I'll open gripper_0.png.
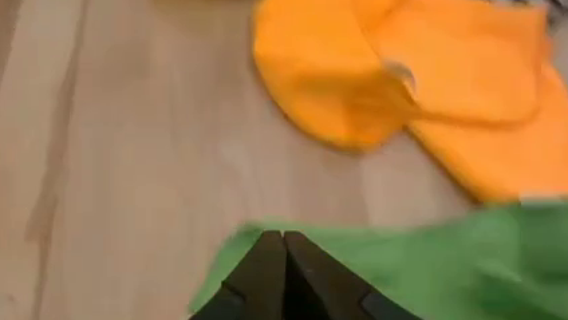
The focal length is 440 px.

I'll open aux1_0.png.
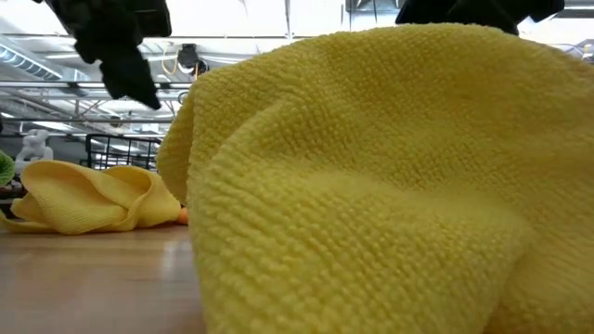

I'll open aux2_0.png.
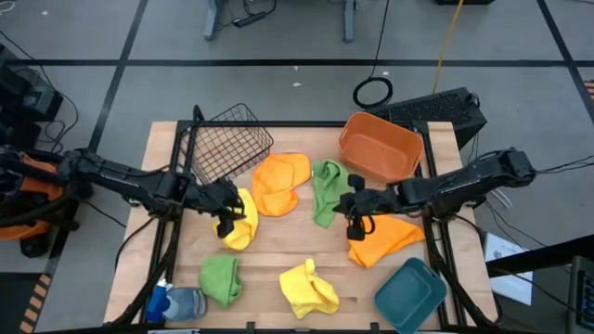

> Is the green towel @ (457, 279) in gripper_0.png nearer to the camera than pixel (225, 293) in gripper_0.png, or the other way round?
pixel (225, 293) in gripper_0.png
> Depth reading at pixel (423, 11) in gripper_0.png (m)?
0.341
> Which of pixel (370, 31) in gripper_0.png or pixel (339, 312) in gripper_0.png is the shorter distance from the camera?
pixel (339, 312) in gripper_0.png
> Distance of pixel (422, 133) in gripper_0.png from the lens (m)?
0.298
